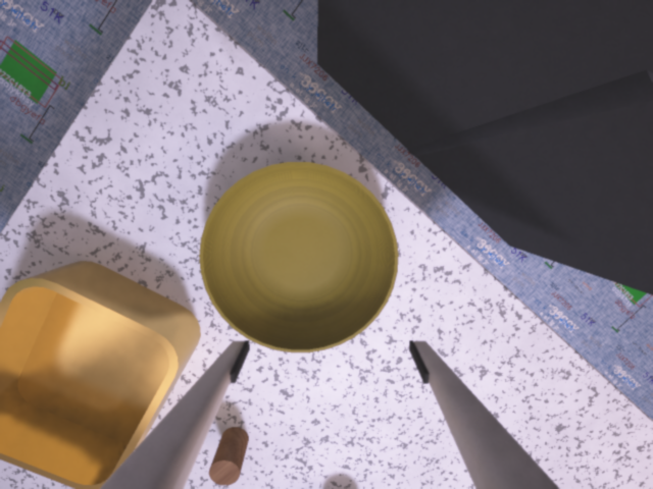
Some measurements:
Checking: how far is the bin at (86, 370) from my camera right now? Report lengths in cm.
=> Its depth is about 29.7 centimetres.
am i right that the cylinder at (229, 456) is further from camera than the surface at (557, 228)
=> no
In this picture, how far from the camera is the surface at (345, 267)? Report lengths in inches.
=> Depth: 11.1 inches.
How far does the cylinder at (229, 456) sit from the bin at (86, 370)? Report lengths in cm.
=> That's roughly 16.7 centimetres.
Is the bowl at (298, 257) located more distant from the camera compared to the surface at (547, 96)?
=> no
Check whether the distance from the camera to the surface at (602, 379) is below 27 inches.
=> yes
